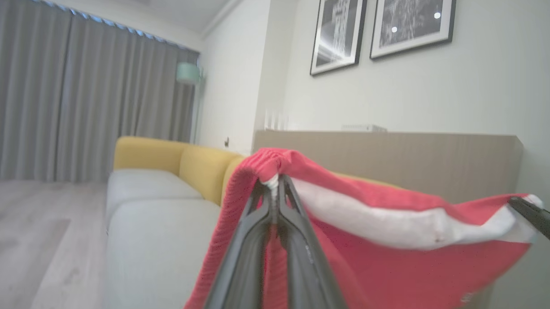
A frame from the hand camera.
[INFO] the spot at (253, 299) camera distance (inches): 2.1
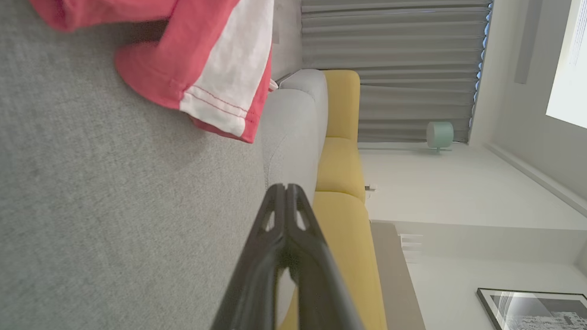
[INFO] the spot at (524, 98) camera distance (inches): 119.2
